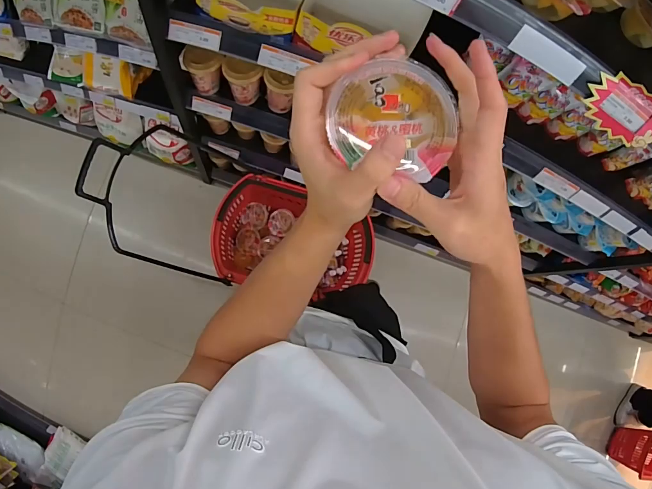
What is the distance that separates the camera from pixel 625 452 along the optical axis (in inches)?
57.39

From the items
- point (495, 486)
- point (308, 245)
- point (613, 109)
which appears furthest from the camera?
point (613, 109)

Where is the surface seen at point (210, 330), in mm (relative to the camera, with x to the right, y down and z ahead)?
(-120, 87, 387)

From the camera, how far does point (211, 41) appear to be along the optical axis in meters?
0.542

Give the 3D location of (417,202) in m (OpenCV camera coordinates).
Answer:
(0.058, -0.027, 0.248)

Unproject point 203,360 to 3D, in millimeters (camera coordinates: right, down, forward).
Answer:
(-130, 120, 388)

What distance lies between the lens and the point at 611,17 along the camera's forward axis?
15.46 inches

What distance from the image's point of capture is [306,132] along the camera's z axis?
25.7 centimetres

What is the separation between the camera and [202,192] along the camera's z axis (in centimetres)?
140.5

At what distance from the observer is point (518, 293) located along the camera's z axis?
304 mm

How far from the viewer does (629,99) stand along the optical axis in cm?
35.8

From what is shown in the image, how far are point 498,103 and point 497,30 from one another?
21.5cm

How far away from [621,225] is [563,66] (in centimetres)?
48.6

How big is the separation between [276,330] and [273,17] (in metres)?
0.412

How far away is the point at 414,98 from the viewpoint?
0.833 ft

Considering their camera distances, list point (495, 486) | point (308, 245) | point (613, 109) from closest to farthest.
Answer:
1. point (495, 486)
2. point (308, 245)
3. point (613, 109)

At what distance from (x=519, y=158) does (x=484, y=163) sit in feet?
1.507

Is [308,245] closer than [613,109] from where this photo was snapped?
Yes

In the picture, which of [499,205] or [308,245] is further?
[308,245]

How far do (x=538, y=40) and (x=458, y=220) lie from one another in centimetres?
27.8

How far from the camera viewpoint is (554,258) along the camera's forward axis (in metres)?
1.139

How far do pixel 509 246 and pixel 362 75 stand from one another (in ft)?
0.543

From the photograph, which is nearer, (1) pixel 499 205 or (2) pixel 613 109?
(1) pixel 499 205
